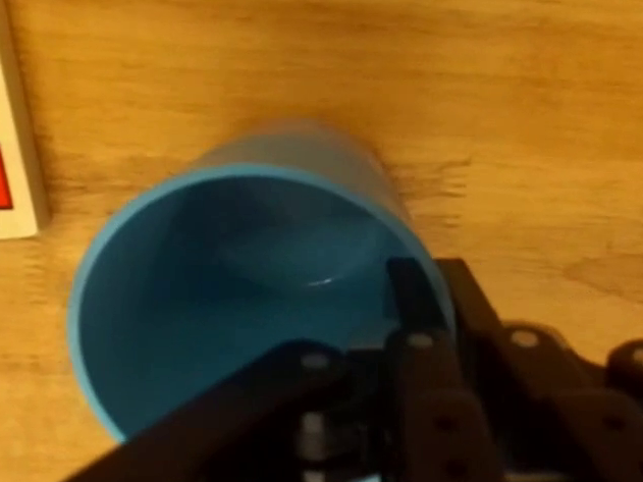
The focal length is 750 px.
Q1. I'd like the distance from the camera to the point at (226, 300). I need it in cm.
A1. approx. 21.2cm

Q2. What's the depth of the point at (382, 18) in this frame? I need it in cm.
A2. approx. 20.5cm

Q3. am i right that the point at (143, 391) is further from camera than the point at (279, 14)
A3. no

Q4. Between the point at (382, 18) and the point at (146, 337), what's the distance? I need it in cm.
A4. approx. 10.6cm

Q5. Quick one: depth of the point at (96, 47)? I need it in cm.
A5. approx. 21.0cm

